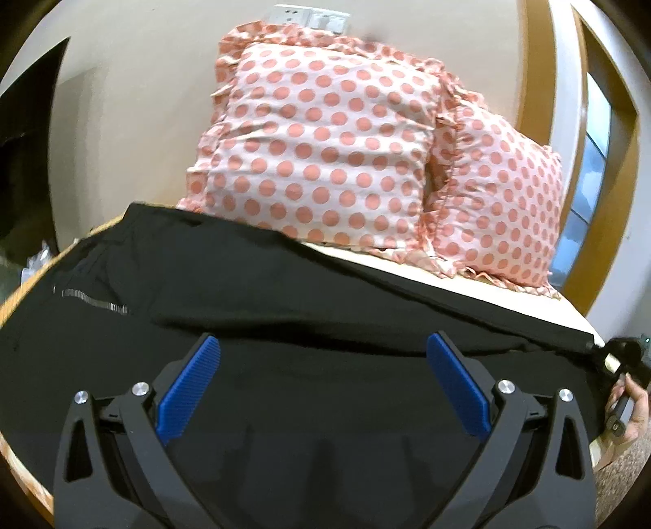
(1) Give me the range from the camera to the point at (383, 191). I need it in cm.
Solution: 40.6 centimetres.
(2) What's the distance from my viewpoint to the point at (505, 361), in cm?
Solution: 22.8 centimetres.
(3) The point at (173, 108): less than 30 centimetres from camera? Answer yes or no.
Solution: No.
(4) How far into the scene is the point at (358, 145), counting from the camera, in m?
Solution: 0.381 metres.
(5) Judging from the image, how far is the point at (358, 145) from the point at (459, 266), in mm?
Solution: 292 millimetres.
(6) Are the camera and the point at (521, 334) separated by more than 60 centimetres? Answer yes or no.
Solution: No.
